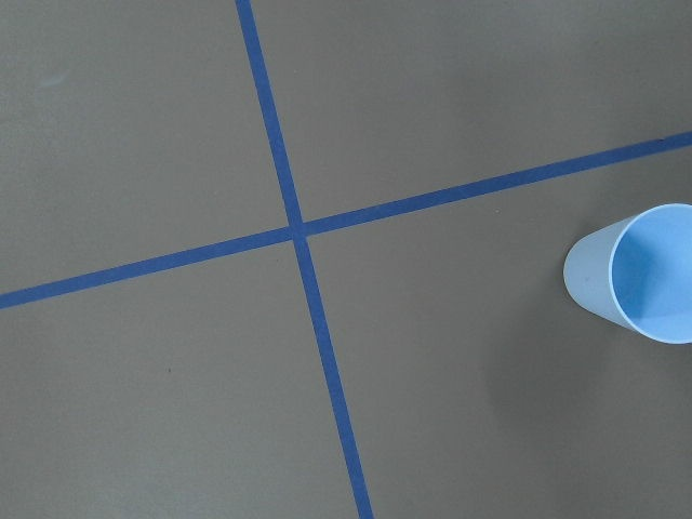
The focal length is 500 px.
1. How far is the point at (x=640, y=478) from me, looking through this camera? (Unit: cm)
36.6 centimetres
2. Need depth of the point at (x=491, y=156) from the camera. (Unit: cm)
36.0 centimetres
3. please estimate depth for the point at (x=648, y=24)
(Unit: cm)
36.0 centimetres
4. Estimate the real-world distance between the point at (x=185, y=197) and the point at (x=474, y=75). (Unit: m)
0.223 metres
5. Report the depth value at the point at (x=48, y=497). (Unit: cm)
35.8 centimetres
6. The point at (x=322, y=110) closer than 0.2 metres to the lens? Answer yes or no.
no
